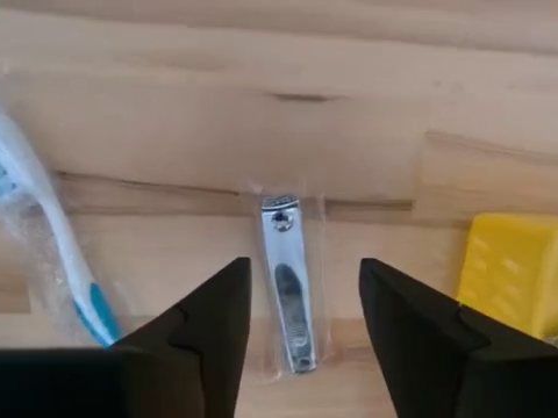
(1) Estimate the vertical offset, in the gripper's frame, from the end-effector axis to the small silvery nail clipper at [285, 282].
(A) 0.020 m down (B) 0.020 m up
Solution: A
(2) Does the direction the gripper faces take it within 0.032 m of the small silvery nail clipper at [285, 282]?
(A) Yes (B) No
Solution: A
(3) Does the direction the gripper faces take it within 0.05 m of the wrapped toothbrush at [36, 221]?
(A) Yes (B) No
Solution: B
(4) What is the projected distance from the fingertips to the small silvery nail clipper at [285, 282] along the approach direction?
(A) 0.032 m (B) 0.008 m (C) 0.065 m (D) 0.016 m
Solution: A
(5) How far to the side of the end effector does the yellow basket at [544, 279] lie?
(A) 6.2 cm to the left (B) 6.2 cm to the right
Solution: B
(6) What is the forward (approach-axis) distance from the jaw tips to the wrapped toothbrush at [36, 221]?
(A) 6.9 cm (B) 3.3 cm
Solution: B
